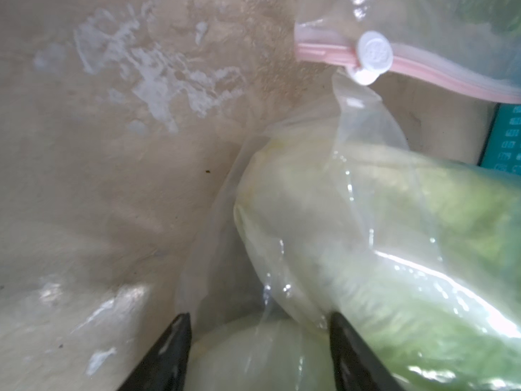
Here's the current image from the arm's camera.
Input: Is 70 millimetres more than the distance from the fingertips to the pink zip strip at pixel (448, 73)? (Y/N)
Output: N
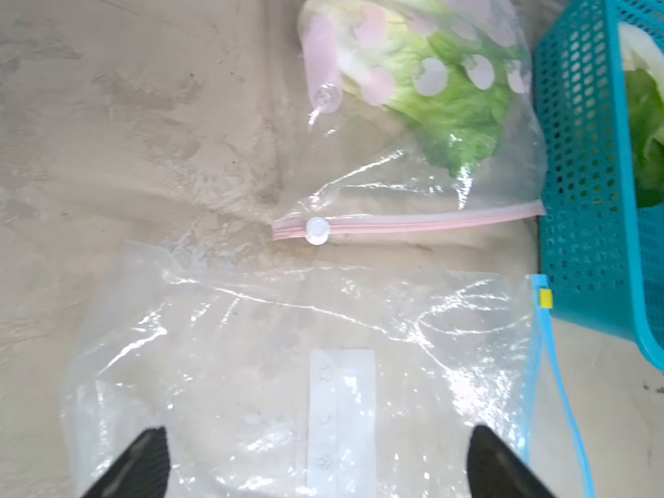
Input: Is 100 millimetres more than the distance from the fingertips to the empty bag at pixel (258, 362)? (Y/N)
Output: N
